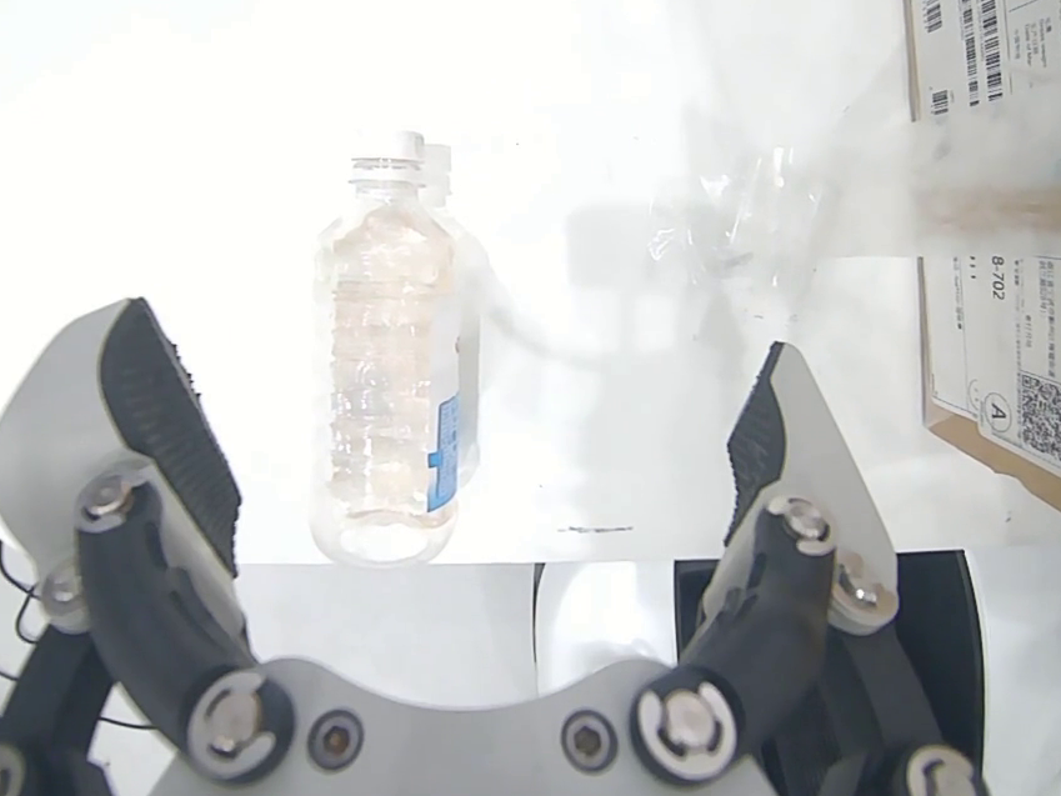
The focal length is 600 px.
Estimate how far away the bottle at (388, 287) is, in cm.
24.3
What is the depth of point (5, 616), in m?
1.129
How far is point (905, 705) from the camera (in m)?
0.069
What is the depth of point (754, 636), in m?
0.069
